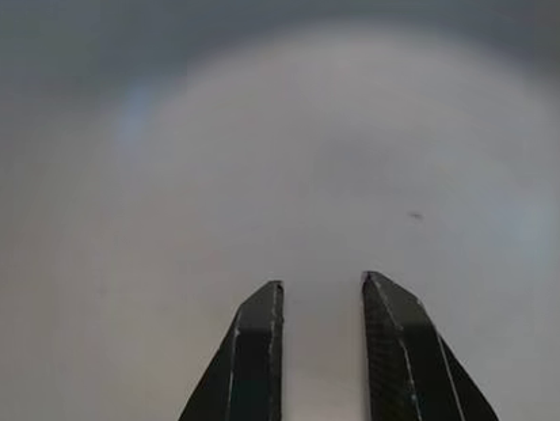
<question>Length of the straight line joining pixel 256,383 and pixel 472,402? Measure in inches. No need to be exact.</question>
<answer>The distance is about 1 inch.</answer>
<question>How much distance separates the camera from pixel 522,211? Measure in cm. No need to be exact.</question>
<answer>About 11 centimeters.</answer>
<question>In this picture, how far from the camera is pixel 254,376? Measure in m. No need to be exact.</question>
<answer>Its depth is about 0.07 meters.</answer>
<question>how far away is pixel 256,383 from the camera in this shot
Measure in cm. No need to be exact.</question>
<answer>7 centimeters from the camera.</answer>
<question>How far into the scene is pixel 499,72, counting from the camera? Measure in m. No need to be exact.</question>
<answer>It's 0.11 meters away.</answer>
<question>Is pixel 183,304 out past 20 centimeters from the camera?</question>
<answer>no</answer>
